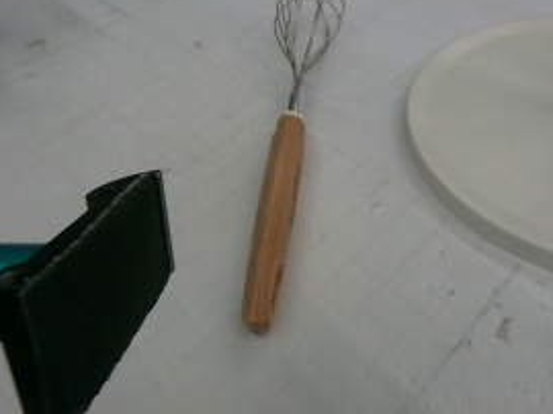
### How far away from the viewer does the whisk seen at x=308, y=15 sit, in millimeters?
379 millimeters

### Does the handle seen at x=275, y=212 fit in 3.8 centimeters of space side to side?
Yes

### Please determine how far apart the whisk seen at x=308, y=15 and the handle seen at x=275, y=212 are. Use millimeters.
229 millimeters

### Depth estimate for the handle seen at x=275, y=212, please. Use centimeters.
21 centimeters

